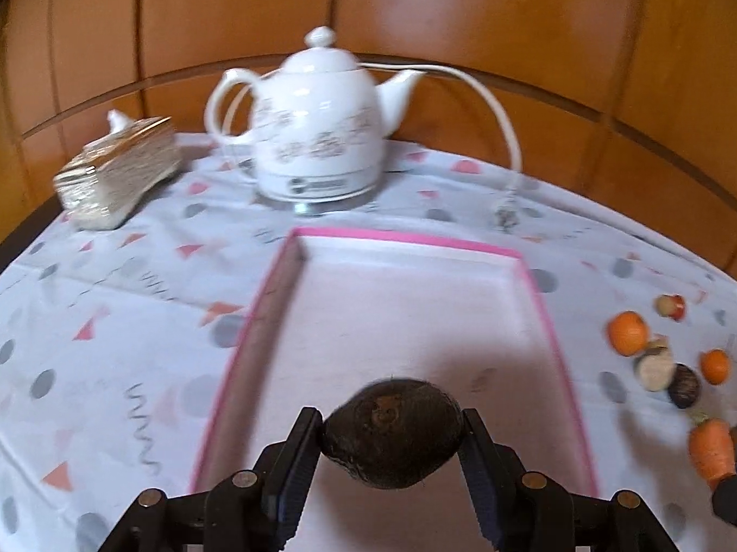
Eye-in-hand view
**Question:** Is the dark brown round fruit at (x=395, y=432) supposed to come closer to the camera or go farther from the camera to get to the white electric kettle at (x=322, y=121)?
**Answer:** farther

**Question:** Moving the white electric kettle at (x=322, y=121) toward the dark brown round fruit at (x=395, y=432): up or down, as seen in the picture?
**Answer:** down

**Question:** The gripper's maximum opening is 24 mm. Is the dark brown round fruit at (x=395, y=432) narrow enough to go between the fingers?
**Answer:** No.

